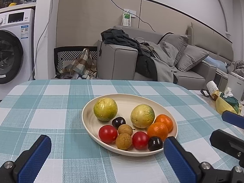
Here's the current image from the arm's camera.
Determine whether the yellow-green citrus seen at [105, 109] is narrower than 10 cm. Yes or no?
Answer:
yes
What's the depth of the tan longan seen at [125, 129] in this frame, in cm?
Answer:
22.7 cm
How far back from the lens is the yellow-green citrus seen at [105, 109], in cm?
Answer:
25.4 cm
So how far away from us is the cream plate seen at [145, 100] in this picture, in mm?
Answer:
340 mm
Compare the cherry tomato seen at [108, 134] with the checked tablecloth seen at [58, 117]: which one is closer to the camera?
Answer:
the cherry tomato
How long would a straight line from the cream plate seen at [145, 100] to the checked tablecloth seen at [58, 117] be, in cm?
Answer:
21.9 cm
